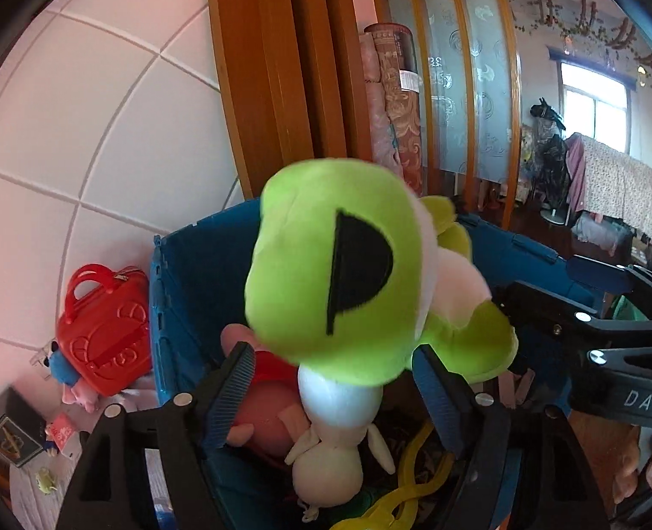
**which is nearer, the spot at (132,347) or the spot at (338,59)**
the spot at (132,347)

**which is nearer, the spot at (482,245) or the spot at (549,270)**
the spot at (549,270)

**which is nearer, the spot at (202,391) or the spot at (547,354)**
the spot at (202,391)

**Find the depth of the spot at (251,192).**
65.0 cm

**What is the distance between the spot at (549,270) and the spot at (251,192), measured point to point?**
65.2 cm

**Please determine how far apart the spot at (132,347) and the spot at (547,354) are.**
74.2 cm

